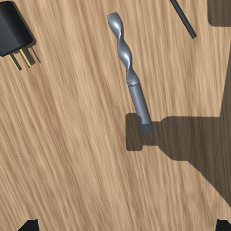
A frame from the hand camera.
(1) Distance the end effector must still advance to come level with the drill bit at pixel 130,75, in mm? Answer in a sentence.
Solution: In the pointing direction, the distance still to close between the jaws and the drill bit at pixel 130,75 is 180 millimetres.
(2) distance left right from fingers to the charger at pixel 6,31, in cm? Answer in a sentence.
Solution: The side offset from the fingertips to the charger at pixel 6,31 works out to 10.6 centimetres left.
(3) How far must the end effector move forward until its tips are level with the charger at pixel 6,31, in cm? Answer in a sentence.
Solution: The along-axis distance from the fingertips to the charger at pixel 6,31 works out to 16.7 centimetres.
